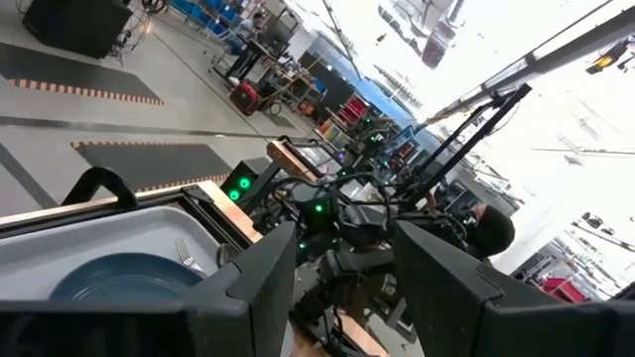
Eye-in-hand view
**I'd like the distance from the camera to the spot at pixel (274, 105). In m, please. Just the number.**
5.41

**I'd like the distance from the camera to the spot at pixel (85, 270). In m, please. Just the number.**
0.40

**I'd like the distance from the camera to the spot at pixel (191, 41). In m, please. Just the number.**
5.69

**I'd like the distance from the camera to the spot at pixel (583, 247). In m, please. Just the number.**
4.03

